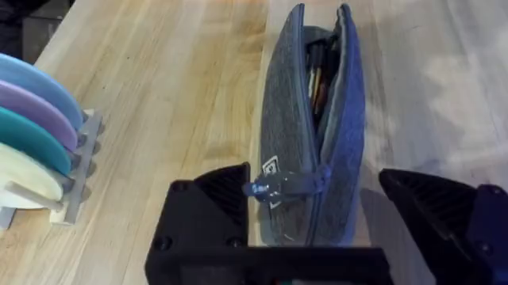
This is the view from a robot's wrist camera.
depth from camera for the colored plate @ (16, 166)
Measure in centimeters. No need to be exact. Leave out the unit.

22

